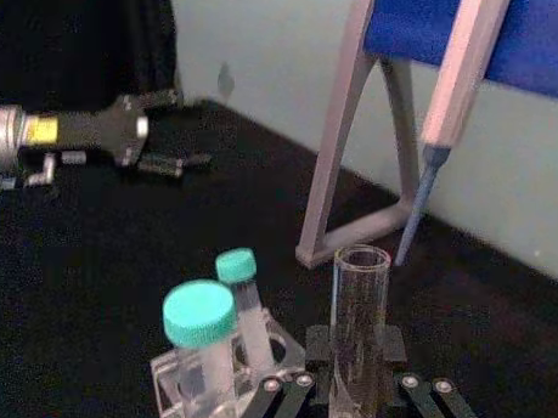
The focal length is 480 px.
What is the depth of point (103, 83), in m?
0.945
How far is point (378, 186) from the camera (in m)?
0.619
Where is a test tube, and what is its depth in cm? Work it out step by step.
Position in the image: (360, 288)
Edges: (331, 338), (382, 342)
Size in the image = √((382 − 331)² + (342 − 338)²) = 51 px
True size ≈ 1.5 cm
Distance = focal length × true size / size in the image = 480 × 1.5 / 51 = 14.1 cm
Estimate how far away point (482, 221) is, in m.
0.514
